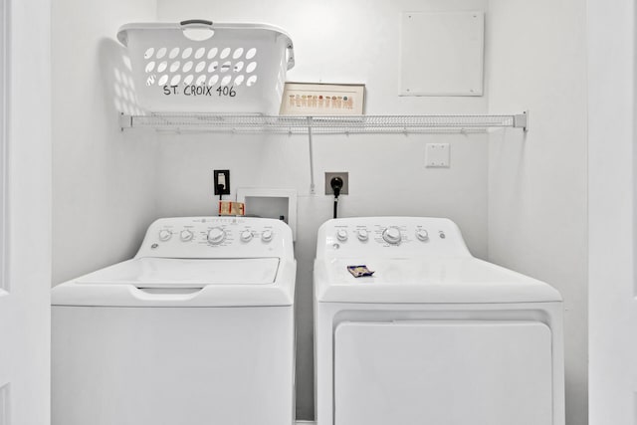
Prompt: From end to end, how long is the white plastic laundry basket at (207,66)?
Response: about 2 feet

Prompt: Camera distance of the wire shelf at (320,124)?
Response: about 7 feet

Prompt: Estimate the physical length of the wire shelf at (320,124) from the picture.
Response: about 6 feet

Prompt: Is the recessed wall box at (271,204) or the small framed picture at (322,100) the larger object?
Response: the small framed picture

